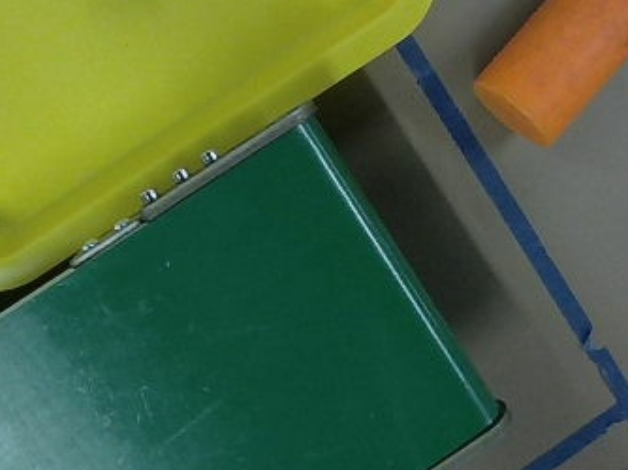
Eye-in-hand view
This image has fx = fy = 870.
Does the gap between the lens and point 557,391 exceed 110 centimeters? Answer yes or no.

no

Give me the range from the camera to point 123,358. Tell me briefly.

Looks like 34.6 centimeters.

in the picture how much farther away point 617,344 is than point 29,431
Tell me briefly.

10.8 centimeters behind.

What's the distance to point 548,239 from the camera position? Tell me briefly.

Its depth is about 44.0 centimeters.

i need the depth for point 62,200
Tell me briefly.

Point 62,200 sits about 39.5 centimeters away.

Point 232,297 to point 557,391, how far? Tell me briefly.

My estimate is 19.5 centimeters.

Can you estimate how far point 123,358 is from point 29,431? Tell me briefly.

Looks like 4.7 centimeters.

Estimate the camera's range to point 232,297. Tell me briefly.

About 34.9 centimeters.

